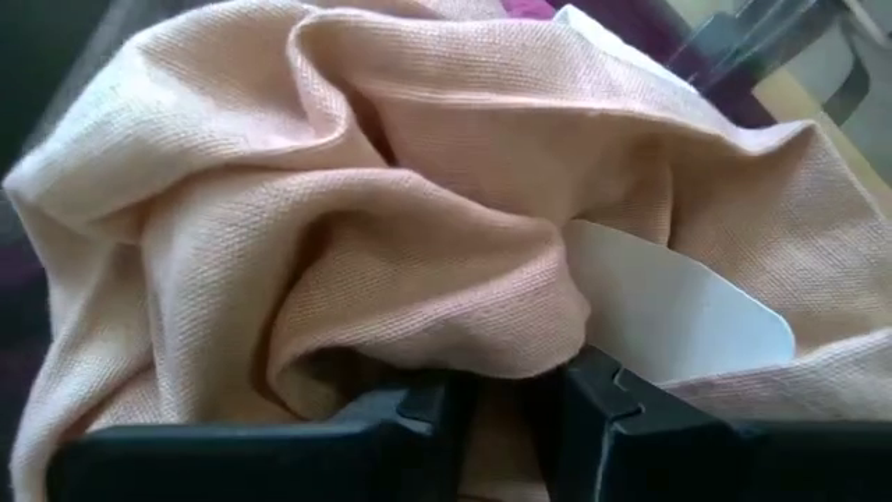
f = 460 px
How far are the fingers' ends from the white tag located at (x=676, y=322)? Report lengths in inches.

Close to 1.5in.

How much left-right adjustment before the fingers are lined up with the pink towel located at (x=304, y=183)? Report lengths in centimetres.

About 3.3cm to the left, I think.

